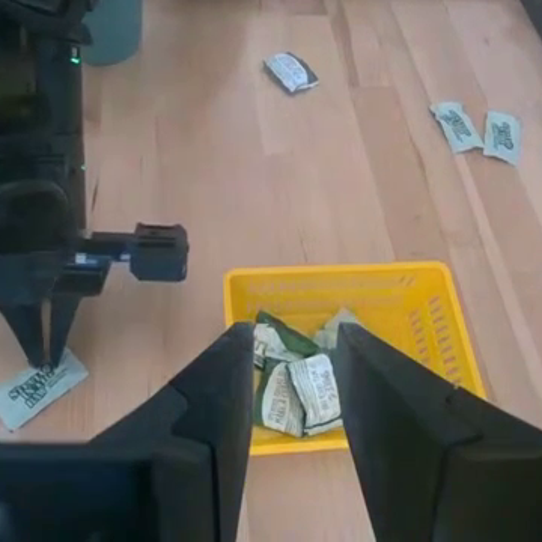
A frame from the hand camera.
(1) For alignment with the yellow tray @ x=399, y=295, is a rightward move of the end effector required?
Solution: Yes
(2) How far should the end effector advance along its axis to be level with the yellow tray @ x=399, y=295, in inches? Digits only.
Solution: 9.0
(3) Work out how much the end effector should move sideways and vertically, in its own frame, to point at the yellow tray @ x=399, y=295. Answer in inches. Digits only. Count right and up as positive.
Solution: [4.0, -3.4]
